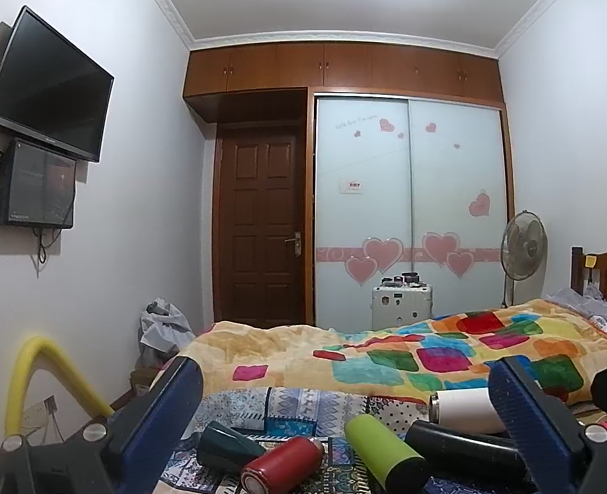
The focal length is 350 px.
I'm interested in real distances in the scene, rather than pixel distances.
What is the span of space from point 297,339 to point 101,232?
3.731 feet

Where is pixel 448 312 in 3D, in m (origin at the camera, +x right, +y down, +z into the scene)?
(1.028, 0.467, 2.281)

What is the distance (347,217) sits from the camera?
238.7 centimetres

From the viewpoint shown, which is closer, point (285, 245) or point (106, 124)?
point (106, 124)

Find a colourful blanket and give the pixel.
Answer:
(430,353)

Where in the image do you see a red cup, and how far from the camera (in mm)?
[284, 467], 368 mm

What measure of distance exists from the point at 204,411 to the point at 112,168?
1.415m

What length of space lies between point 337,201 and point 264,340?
1.499 meters

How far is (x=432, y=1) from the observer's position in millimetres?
1776

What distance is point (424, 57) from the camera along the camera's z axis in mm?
2310

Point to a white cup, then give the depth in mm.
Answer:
[463,409], 451 mm

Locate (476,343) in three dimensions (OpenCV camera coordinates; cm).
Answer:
(58.4, 33.1, 103.8)

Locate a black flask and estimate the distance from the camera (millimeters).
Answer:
(463,452), 356 millimeters

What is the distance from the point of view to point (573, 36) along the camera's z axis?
1228mm

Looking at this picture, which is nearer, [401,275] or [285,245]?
[401,275]

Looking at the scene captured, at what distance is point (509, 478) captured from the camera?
30.0 centimetres

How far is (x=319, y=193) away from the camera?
2406 millimetres

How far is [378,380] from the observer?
77.9cm

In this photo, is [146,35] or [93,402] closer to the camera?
[93,402]

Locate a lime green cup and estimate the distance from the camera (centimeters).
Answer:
(386, 454), 36.5 centimeters

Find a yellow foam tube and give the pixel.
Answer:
[19,381]

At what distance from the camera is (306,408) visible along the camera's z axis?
0.696m

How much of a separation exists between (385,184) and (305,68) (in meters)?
1.084
